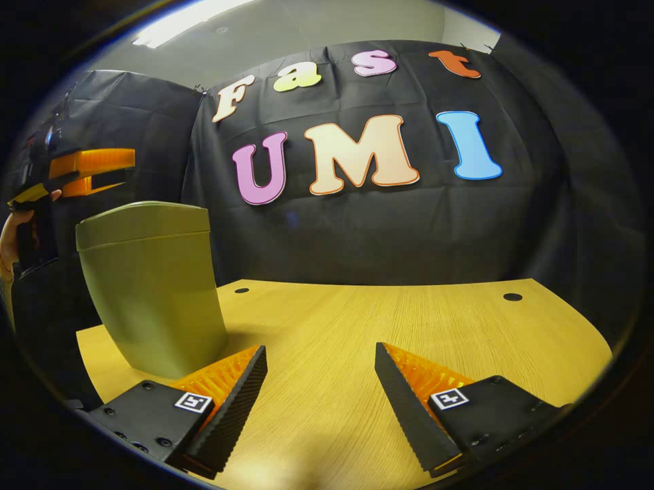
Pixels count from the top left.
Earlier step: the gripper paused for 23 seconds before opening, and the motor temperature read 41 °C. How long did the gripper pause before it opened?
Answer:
23 seconds
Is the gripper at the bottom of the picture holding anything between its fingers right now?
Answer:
No, it's empty.
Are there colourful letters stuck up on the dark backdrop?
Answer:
Yes, there are colourful letters on the dark backdrop.
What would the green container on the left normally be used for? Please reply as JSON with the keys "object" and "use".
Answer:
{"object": "green bin", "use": "holding rubbish or other waste"}
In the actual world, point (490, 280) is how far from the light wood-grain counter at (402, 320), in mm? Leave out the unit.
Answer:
401
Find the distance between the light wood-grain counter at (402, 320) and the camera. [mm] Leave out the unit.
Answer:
442
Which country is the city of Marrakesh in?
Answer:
Morocco
